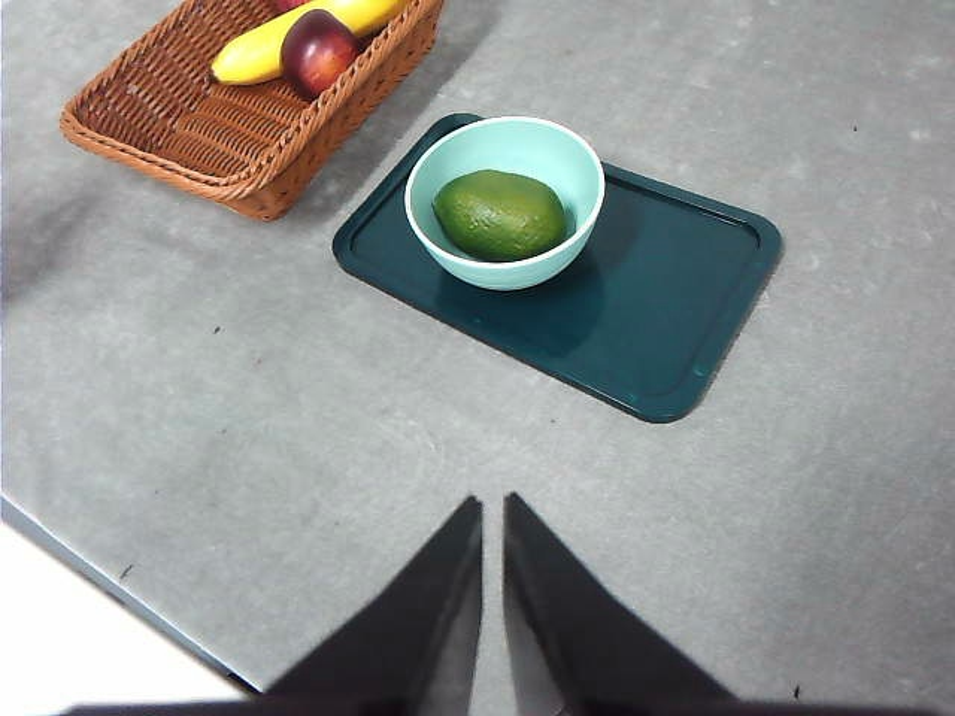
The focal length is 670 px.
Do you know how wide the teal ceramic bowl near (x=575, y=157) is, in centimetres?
11.8 centimetres
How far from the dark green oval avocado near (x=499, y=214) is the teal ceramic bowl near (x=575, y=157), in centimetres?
6.3 centimetres
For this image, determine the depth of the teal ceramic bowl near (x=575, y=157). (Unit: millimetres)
419 millimetres
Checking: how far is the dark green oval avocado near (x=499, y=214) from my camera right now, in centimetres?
40.4 centimetres
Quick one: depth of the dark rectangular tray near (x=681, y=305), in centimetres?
41.4 centimetres
